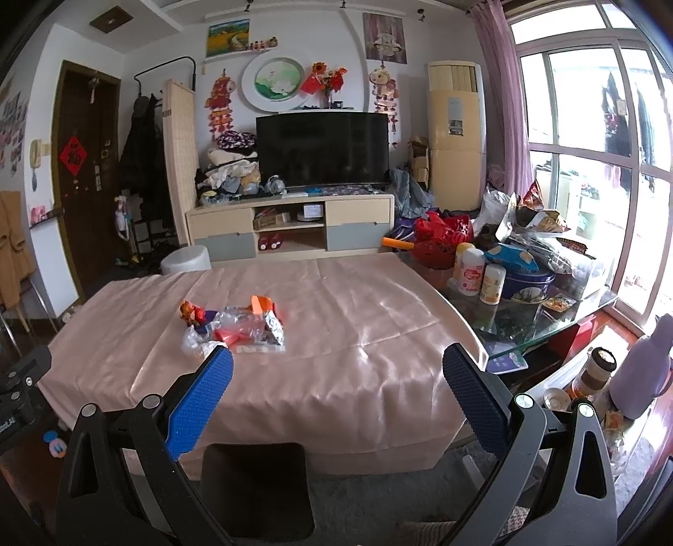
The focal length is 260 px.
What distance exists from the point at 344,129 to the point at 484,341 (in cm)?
198.2

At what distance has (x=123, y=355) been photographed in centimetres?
36.3

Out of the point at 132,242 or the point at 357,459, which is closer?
the point at 357,459

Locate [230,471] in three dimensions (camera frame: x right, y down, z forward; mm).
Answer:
(-181, 337, 324)

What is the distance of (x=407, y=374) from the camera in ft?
1.15

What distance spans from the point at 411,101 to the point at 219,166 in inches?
69.87

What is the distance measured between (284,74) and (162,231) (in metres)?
1.74

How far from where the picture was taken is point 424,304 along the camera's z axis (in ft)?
1.72

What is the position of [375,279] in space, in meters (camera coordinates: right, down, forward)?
(0.099, 0.007, 0.645)

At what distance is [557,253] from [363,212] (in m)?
1.38

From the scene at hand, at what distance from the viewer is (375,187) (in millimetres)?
1953

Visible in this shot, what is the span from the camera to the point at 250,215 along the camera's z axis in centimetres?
167.6

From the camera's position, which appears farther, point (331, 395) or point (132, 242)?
point (132, 242)

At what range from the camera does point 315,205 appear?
67.72 inches

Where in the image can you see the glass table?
(543, 332)

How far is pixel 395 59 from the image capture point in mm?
1704

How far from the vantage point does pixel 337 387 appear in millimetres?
338
